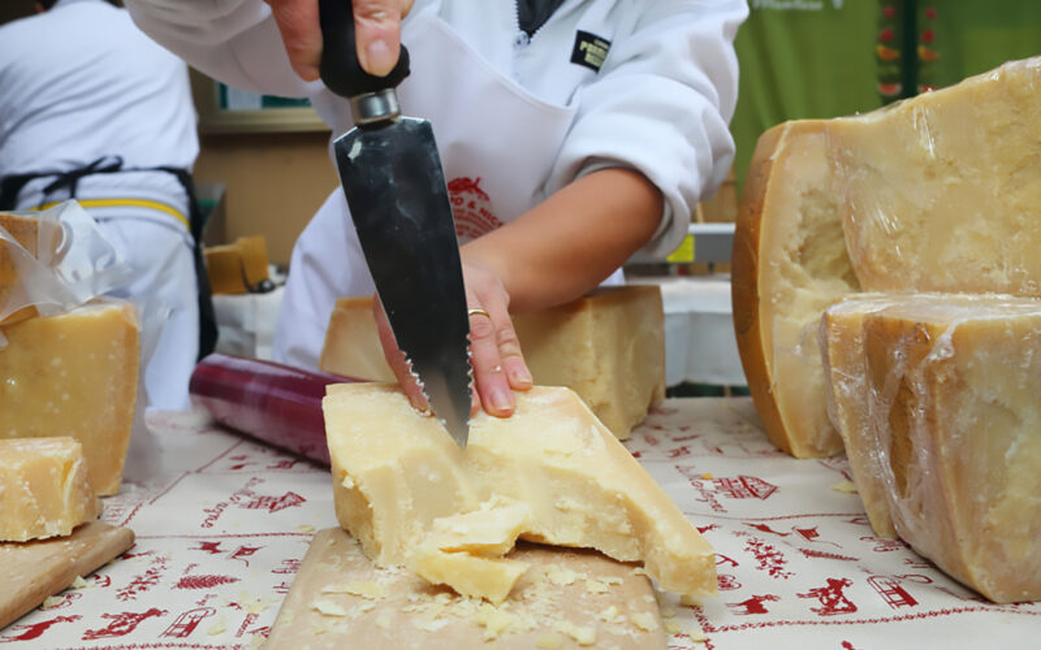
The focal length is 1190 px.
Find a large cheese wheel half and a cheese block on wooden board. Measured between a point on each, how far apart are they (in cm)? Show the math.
Large cheese wheel half: at (790, 282), depth ≈ 89.8 cm
Cheese block on wooden board: at (506, 469), depth ≈ 69.1 cm
Offset across the image ≈ 24.1 cm
Depth offset = 89.8 − 69.1 = 20.7 cm
Straight-line distance = √(offset across the image² + depth offset²) = √(24.1² + 20.7²) = 31.8 cm
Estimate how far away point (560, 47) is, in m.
0.975
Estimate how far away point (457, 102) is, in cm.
96.1
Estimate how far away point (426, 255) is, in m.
0.703
